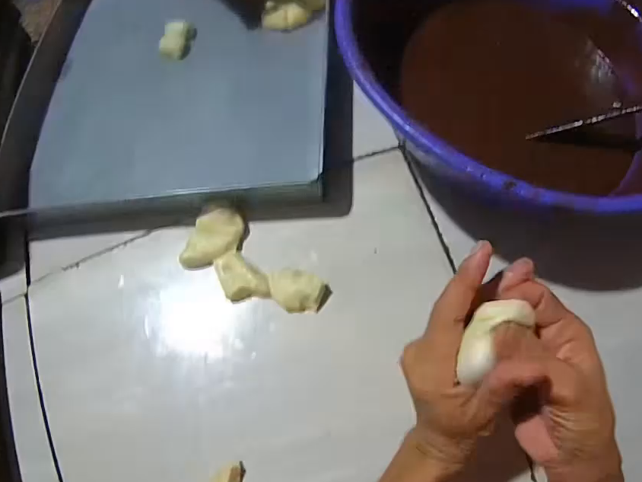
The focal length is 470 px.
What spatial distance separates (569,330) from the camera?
9.87 inches

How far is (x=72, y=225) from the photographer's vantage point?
52.9 cm

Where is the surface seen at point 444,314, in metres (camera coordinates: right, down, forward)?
(0.068, 0.040, 0.248)

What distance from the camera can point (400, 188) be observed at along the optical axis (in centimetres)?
50.9

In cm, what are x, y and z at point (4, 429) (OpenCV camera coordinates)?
(-40.2, 21.5, 44.8)

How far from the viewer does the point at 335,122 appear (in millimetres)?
518

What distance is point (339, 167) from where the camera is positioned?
20.36 inches

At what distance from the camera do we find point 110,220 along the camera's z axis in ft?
1.732

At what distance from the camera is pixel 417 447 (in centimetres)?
29.1

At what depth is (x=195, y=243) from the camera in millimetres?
489

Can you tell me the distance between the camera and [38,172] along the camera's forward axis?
1.830 feet

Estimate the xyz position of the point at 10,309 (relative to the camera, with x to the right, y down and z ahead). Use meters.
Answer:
(-0.406, 0.075, 0.504)
